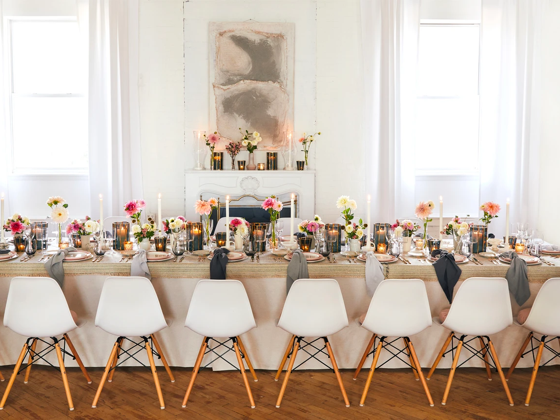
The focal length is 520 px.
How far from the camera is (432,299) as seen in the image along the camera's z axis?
11.7 ft

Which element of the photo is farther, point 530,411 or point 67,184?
point 67,184

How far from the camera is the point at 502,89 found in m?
6.34

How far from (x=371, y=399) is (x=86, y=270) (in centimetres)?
202

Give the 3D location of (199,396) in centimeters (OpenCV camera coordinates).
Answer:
(-51, 117, 328)

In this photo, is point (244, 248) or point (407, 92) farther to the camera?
point (407, 92)

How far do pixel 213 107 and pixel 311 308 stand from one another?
3880 mm

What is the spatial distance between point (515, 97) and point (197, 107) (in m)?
3.76

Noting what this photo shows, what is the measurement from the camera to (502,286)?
123 inches

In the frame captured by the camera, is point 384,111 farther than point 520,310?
Yes

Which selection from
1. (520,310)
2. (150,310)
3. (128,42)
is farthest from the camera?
(128,42)

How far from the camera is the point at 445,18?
255 inches

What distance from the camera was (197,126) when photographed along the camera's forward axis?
633cm

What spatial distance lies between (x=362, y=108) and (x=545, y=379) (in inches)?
148

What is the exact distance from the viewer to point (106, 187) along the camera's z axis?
617cm

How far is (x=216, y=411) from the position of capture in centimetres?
310

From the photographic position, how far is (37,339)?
329cm

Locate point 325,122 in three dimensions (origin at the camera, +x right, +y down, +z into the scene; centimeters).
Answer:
(56, -107, 645)

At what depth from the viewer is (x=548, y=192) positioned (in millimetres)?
5817

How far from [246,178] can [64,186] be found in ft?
7.50

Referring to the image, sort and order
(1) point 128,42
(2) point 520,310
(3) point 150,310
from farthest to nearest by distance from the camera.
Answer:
(1) point 128,42
(2) point 520,310
(3) point 150,310

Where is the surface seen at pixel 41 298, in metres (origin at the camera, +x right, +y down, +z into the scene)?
(-1.38, 0.51, 2.96)

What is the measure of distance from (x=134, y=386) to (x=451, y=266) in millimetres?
2201
